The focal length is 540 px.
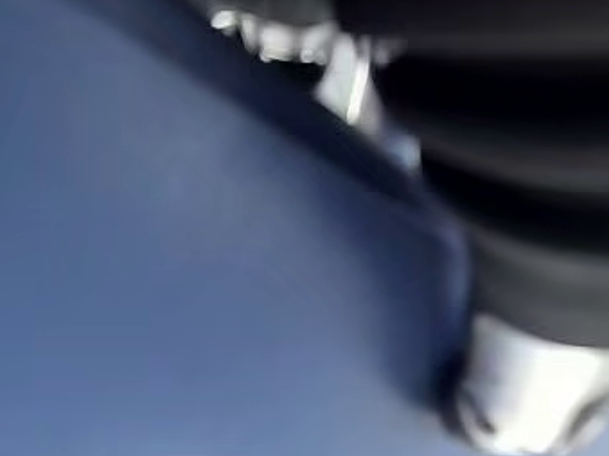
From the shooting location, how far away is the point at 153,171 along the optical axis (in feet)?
0.21

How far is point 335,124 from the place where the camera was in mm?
75

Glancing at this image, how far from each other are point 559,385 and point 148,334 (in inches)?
2.18

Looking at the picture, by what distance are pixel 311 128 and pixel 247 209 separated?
0.01 meters

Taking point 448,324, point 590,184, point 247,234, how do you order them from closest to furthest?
point 590,184 → point 247,234 → point 448,324

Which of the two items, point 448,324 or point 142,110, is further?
point 448,324

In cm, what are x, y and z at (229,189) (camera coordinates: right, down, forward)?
(-1.0, -0.5, 6.9)

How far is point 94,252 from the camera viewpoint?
0.06m

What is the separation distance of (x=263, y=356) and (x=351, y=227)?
0.02 m

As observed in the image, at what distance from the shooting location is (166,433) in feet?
0.23

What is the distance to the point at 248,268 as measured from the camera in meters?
0.07

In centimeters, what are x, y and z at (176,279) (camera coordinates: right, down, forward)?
(-1.6, 0.6, 6.7)

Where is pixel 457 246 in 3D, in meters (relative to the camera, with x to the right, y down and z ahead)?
(0.025, 0.003, 0.089)

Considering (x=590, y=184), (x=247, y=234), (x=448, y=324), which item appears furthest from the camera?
(x=448, y=324)

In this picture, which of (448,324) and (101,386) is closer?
(101,386)

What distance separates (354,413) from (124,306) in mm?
42

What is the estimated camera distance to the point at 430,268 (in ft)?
0.29

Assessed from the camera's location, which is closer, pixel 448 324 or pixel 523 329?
pixel 523 329

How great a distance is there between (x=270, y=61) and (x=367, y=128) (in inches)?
0.69

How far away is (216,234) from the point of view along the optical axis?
0.226 ft

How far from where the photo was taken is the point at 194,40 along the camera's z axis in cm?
6.4

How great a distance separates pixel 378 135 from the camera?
8.1 centimetres

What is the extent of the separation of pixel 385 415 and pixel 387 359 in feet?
0.03
